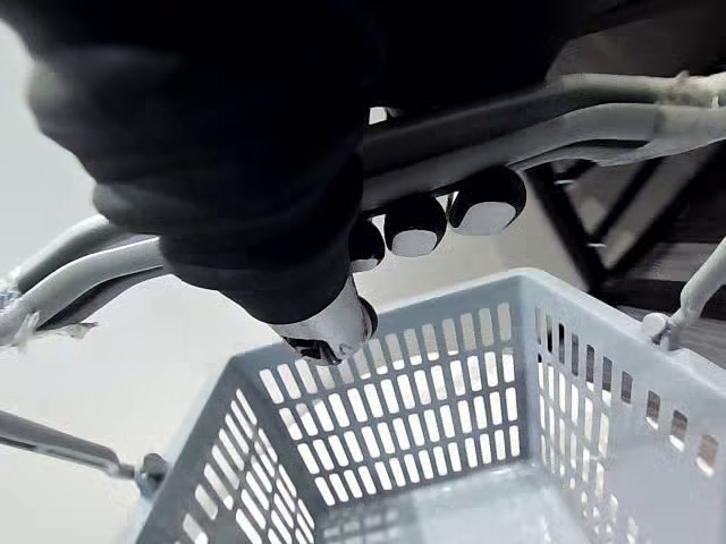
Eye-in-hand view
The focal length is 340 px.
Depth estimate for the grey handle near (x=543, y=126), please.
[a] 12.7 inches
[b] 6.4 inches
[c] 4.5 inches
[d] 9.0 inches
c
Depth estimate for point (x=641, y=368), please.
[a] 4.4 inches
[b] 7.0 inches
b
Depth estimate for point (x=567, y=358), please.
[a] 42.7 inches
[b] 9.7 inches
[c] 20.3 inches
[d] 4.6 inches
b
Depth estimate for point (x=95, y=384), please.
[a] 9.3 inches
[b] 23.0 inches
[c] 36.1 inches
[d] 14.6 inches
b
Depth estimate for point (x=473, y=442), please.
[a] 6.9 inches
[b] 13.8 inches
b
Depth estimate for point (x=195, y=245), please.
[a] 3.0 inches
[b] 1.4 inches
a
